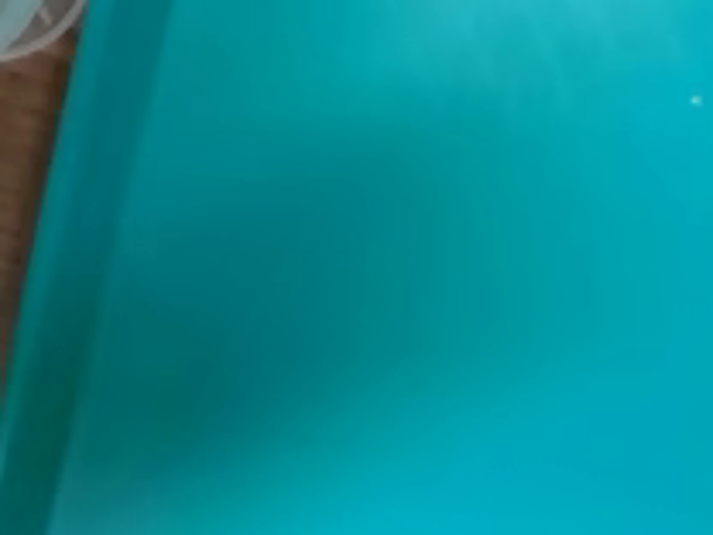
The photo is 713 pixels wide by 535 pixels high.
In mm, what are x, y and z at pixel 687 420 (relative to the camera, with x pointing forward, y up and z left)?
(261, -37, -79)

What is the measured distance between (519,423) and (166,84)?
0.109 metres

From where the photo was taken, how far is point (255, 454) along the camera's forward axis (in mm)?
257

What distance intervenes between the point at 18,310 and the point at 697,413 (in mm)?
156

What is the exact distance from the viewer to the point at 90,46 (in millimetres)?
222

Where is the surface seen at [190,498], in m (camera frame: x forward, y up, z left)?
(0.259, -0.055, 0.039)

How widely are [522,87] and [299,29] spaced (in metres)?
0.048

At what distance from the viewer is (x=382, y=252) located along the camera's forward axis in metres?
0.247

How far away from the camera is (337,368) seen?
25.3 cm

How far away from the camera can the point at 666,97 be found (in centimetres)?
24.2

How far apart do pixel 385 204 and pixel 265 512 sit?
0.079 m

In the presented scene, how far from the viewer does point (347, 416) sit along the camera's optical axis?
0.256m

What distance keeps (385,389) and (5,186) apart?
0.306 feet

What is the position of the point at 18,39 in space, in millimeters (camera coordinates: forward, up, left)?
(232, 45, 67)

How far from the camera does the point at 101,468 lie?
0.256 metres

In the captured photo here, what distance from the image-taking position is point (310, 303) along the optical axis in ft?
0.817

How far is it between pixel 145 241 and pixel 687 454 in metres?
0.136

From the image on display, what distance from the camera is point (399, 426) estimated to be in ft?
0.845
